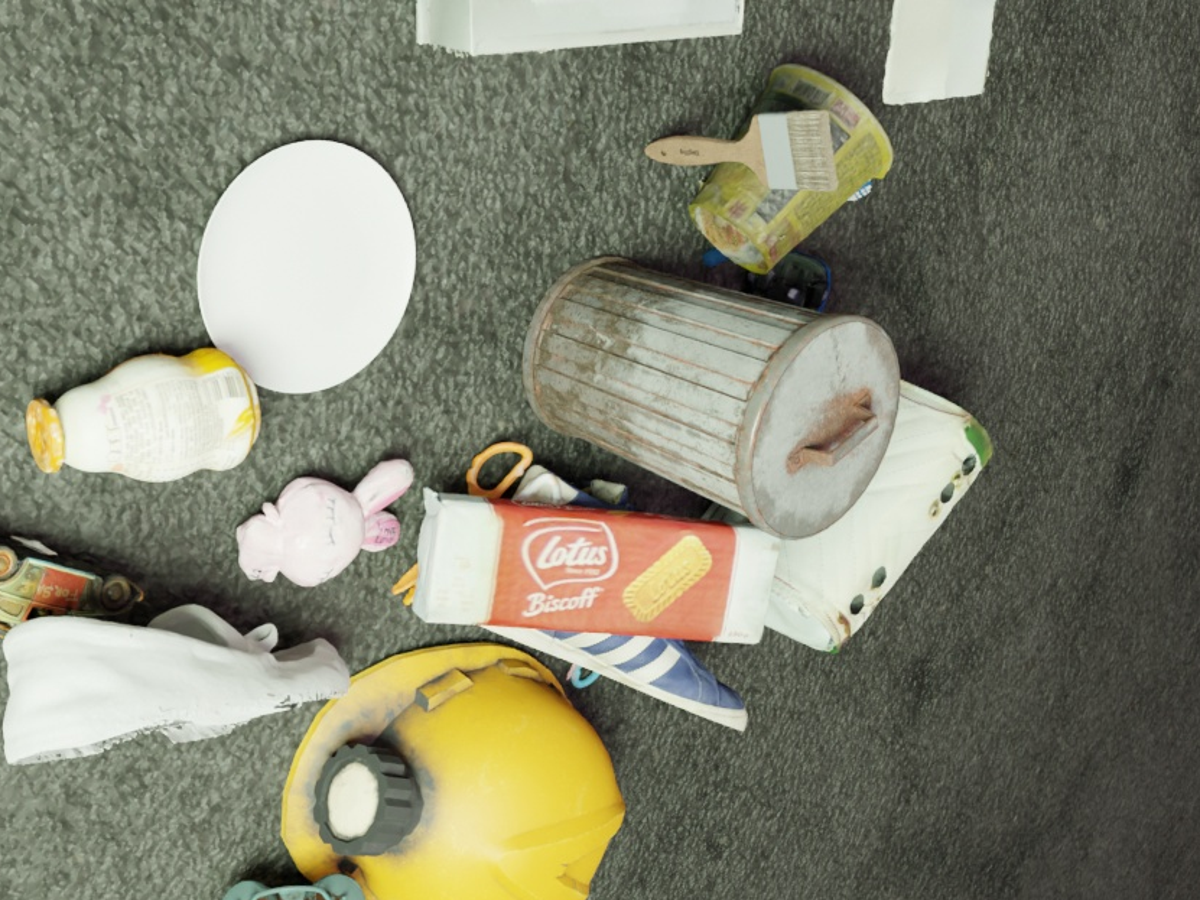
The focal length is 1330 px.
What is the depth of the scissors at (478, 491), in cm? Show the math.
Edges: (521, 443), (391, 592)
Physical size parallel to the image plane ≈ 12.4 cm
Size in pixels = √((521 − 391)² + (592 − 443)²) = 198 px
Depth = focal length × physical size ÷ size in pixels = 1330 × 12.4 ÷ 198 = 83.3 cm
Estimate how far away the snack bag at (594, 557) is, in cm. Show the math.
Edges: (418, 555), (770, 592)
Physical size parallel to the image plane ≈ 21.6 cm
Size in pixels = √((770 − 418)² + (592 − 555)²) = 354 px
Depth = focal length × physical size ÷ size in pixels = 1330 × 21.6 ÷ 354 = 81.2 cm
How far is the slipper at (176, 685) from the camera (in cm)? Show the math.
Edges: (5, 704), (346, 663)
Physical size parallel to the image plane ≈ 17.9 cm
Size in pixels = √((346 − 5)² + (704 − 663)²) = 343 px
Depth = focal length × physical size ÷ size in pixels = 1330 × 17.9 ÷ 343 = 69.4 cm
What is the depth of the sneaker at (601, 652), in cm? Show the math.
Edges: (531, 467), (743, 729)
Physical size parallel to the image plane ≈ 22.6 cm
Size in pixels = √((743 − 531)² + (729 − 467)²) = 337 px
Depth = focal length × physical size ÷ size in pixels = 1330 × 22.6 ÷ 337 = 89.2 cm
